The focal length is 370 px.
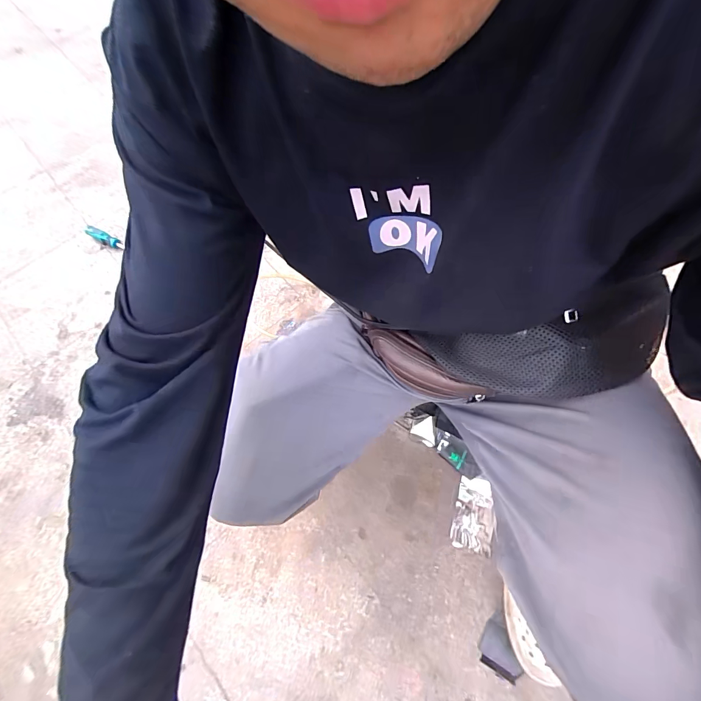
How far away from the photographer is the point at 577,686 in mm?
243

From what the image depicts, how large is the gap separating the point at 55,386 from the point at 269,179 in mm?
903

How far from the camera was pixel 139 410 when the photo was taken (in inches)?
10.59

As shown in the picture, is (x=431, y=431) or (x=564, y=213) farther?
(x=431, y=431)

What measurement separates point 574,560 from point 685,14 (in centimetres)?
31.1

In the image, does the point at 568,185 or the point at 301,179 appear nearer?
the point at 568,185

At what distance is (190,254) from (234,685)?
75.8 cm

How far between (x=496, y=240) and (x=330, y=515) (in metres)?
0.662

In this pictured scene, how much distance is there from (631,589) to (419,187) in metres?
0.300

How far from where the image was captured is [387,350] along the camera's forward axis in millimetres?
414

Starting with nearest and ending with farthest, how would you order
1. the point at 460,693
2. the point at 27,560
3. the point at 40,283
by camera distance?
the point at 460,693
the point at 27,560
the point at 40,283

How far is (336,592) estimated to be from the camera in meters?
0.694

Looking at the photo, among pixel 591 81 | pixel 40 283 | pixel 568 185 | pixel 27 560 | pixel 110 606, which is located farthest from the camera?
pixel 40 283

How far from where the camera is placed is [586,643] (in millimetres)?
245

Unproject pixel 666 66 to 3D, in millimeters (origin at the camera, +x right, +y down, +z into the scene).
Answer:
(122, -110, 143)

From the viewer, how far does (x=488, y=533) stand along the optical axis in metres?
0.725

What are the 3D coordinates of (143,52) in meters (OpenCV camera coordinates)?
(-0.118, -0.170, 0.210)

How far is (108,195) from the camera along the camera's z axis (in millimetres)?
1134

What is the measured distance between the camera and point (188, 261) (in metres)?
0.275

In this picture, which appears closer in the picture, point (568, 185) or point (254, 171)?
point (568, 185)

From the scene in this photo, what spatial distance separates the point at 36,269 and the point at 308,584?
1063mm

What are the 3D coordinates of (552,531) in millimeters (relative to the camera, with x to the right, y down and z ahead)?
(164, 147, 300)

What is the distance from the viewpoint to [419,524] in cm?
73.9
